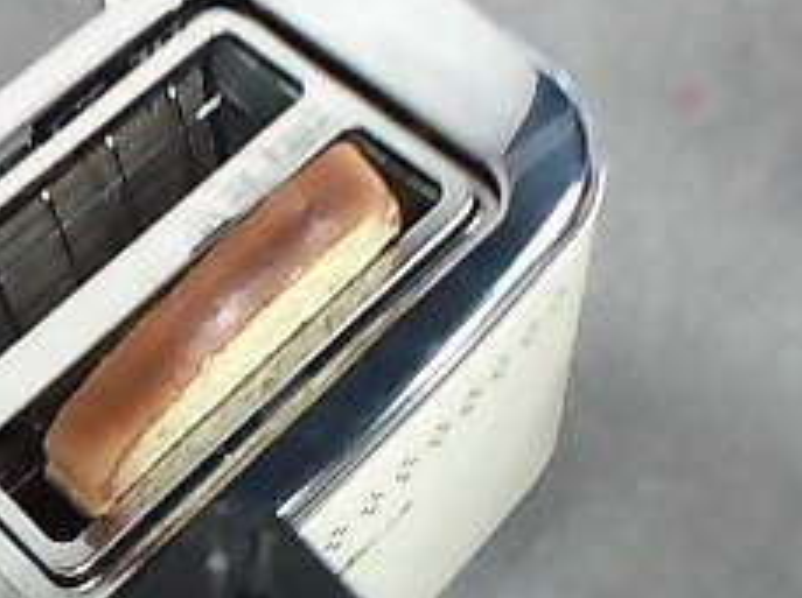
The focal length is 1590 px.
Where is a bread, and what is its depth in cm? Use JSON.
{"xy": [323, 229], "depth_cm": 38.3}
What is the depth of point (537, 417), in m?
0.51
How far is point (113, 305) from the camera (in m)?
0.41
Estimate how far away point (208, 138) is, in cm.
49.7
